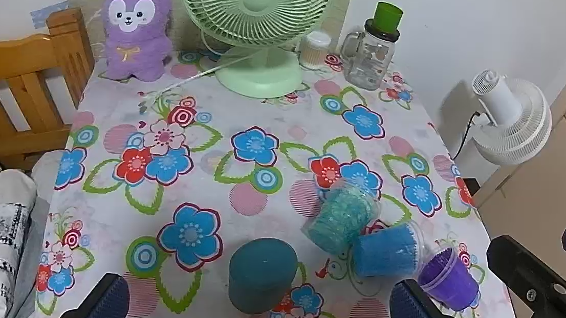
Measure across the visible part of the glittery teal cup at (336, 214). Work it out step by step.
True size ≈ 6.0 cm
Opposite edges: (321, 204), (360, 231)
Size in pixels = sqrt((360 - 321)^2 + (231 - 204)^2) = 47 px
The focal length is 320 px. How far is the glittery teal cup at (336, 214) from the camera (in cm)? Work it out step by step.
Depth = focal length * true size / size in pixels = 320 * 6.0 / 47 = 40.9 cm
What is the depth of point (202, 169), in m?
0.463
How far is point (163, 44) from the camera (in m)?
0.530
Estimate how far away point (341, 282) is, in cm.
38.5
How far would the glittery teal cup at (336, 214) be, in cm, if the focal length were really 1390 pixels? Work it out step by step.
Depth = focal length * true size / size in pixels = 1390 * 6.0 / 47 = 177.4 cm
